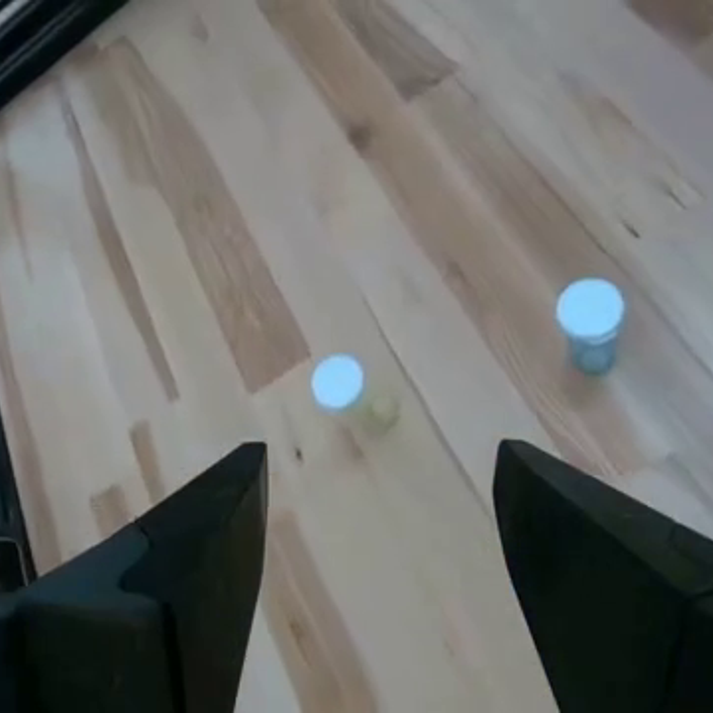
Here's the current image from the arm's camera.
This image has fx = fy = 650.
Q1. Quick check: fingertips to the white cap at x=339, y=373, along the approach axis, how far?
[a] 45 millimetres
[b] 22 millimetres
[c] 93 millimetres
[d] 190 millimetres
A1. [d] 190 millimetres

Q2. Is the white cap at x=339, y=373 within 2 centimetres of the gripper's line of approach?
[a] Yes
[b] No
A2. [b] No

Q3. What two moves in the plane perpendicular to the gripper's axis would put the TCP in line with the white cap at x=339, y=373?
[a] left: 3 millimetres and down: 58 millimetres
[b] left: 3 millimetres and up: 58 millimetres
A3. [a] left: 3 millimetres and down: 58 millimetres

